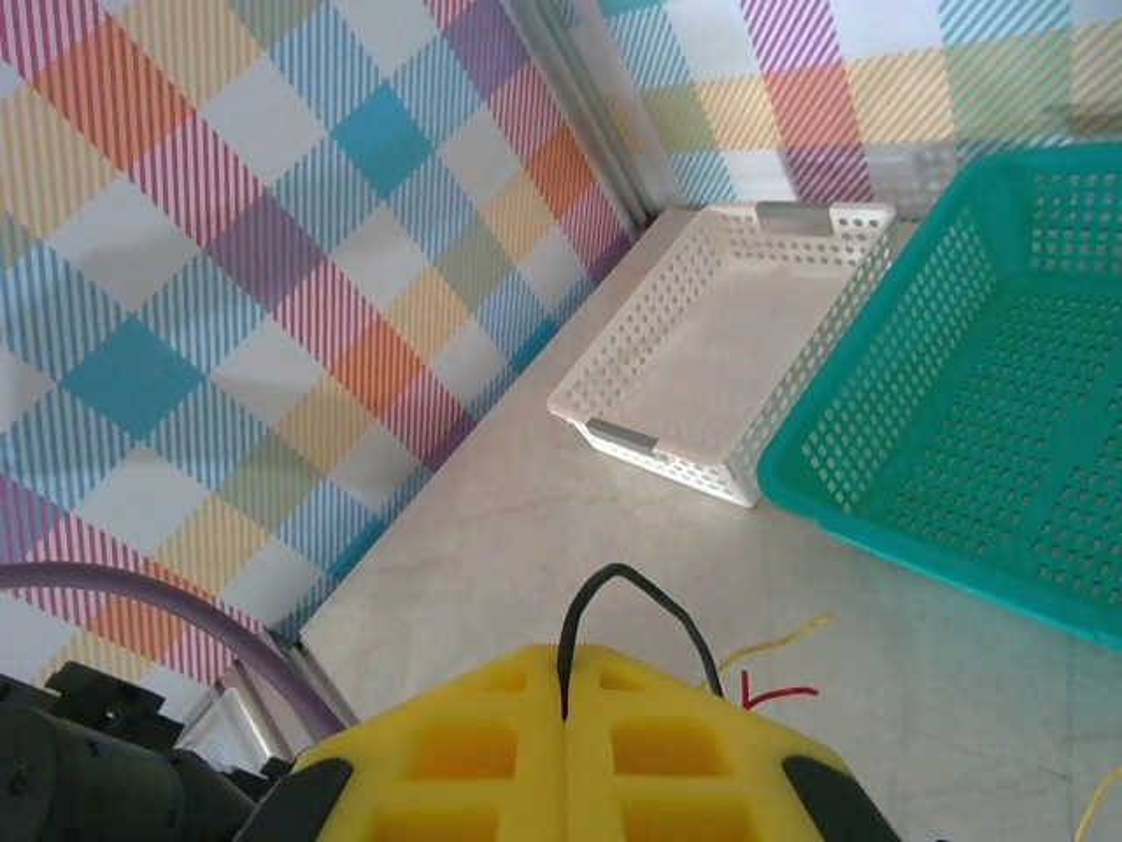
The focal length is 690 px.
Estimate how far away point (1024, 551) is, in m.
0.437
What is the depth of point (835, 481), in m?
0.490
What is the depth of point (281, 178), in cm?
67.9
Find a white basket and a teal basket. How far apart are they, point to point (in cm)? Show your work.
White basket: at (719, 371), depth ≈ 67.8 cm
Teal basket: at (982, 439), depth ≈ 49.8 cm
Offset in the image plane ≈ 16.2 cm
Depth offset = 67.8 - 49.8 = 18.0 cm
Distance = √(offset in the image plane² + depth offset²) = √(16.2² + 18.0²) = 24.2 cm
